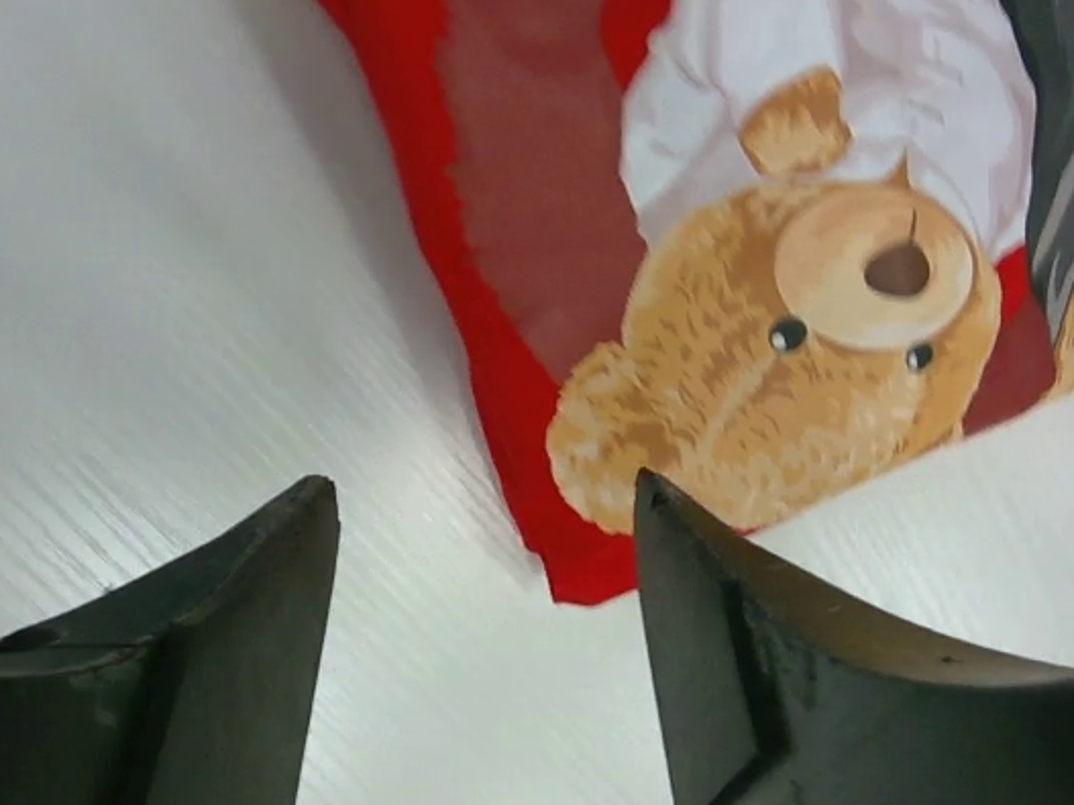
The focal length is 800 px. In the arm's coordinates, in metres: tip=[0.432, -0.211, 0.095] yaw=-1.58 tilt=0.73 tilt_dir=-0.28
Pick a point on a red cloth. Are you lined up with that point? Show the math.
Red cloth: at (496, 19)
Going straight down, the gripper lands at: (425, 419)
Error right in the image ≈ 0.013 m
Error up in the image ≈ 0.096 m
Image right, in the arm's axes = (cos(yaw), sin(yaw)) = (cos(-1.58), sin(-1.58)) = (-0.009, -1.000)
Image up, in the arm's axes = (-sin(yaw), cos(yaw)) = (1.000, -0.009)
Move = error right * image right + error up * image up = 0.013 * (-0.009, -1.000) + 0.096 * (1.000, -0.009) = (0.096, -0.014) m
Target = tip + move = (0.432, -0.211) + (0.096, -0.014) = (0.528, -0.225) m
Length of the move = sqrt(0.096^2 + (-0.014)^2) = 0.097 m
Lined up (within 0.02 m)? 0.097 >= 0.02, so no
